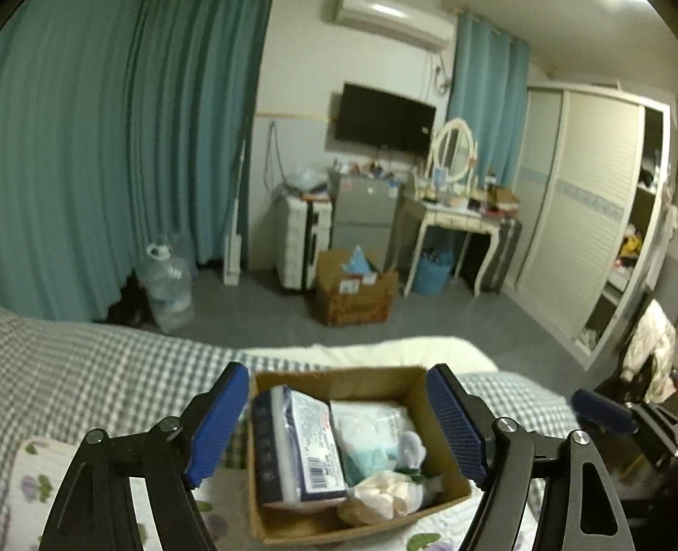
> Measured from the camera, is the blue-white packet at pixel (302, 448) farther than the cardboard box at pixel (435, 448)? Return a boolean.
False
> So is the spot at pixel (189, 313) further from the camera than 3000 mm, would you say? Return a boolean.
False
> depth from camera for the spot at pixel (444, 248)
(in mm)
2358 mm
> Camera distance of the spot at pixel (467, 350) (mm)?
646 mm
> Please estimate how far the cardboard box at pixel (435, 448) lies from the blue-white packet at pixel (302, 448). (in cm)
17.8 cm
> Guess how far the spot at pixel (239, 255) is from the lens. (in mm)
1959 mm
